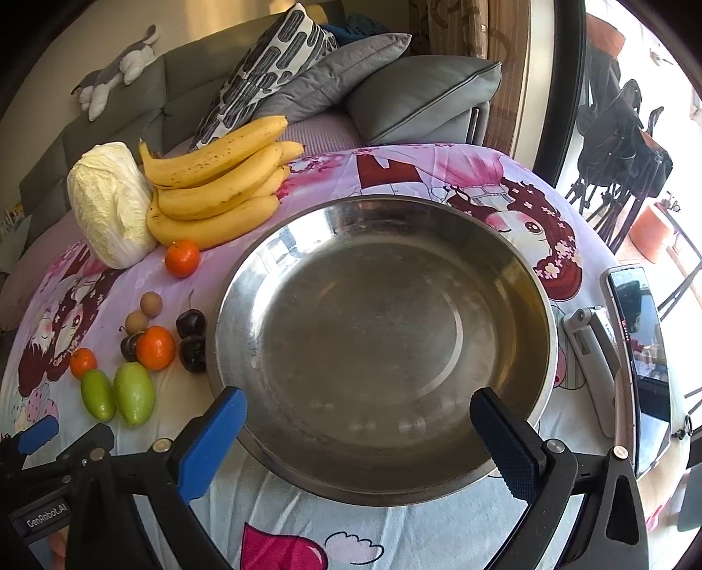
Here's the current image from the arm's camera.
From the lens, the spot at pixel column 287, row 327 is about 20 centimeters away.
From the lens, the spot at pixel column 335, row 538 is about 11 centimeters away.
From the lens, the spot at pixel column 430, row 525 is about 11 centimeters away.
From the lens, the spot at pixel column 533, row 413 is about 12 centimeters away.
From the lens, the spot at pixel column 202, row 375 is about 18 centimeters away.
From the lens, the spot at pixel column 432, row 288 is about 21 centimeters away.
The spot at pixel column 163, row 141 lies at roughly 73 centimeters from the camera.
